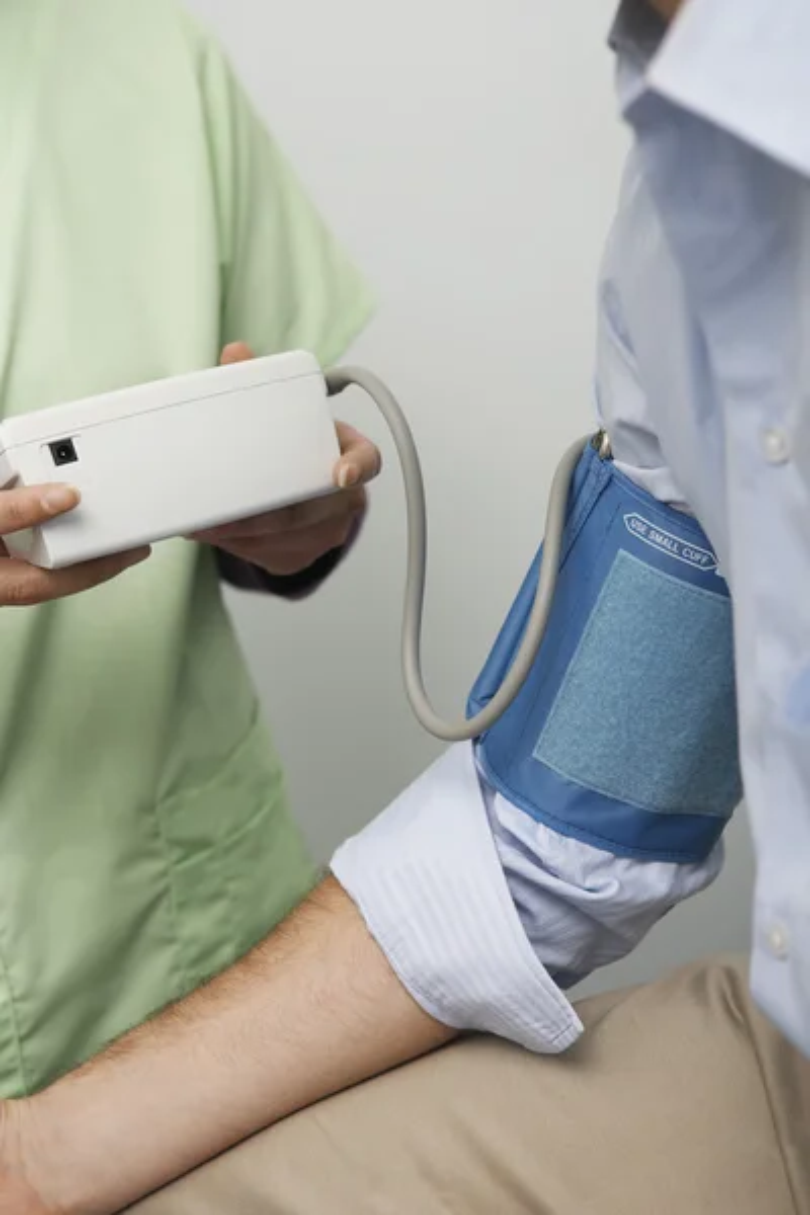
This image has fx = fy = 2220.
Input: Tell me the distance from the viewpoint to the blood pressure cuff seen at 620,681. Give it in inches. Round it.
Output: 31
